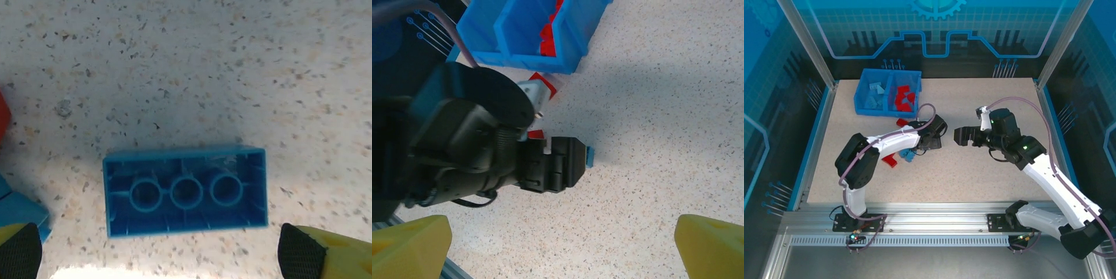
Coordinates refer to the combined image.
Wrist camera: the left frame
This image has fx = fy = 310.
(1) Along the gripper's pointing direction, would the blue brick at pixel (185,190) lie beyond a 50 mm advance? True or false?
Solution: false
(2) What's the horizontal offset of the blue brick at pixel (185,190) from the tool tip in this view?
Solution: right: 1.1 cm
